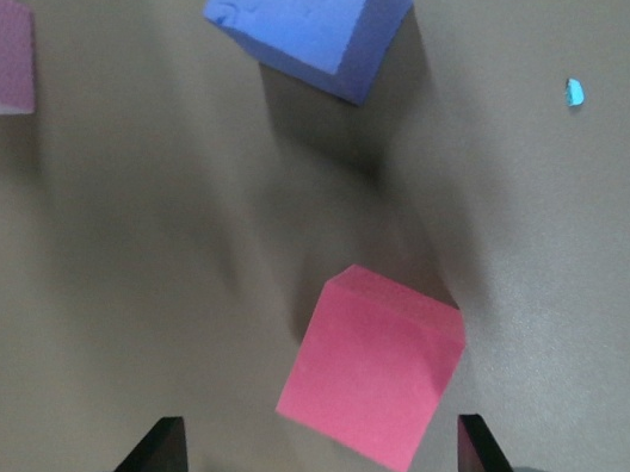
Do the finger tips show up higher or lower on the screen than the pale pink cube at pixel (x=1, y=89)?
Lower.
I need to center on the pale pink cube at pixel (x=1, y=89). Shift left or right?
Left!
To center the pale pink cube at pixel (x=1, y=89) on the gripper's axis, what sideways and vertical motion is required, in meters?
0.179 m left, then 0.138 m up.
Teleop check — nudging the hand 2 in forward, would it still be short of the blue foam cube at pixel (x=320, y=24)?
No.
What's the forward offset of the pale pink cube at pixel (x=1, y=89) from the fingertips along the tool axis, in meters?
0.103 m forward.
